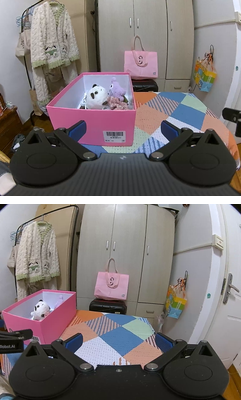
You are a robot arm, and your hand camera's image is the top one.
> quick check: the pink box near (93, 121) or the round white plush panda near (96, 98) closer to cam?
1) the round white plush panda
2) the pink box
2) the pink box
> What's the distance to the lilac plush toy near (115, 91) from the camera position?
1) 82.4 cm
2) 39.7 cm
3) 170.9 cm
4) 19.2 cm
2) 39.7 cm
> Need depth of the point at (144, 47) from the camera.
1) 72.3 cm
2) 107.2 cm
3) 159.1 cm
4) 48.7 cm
2) 107.2 cm
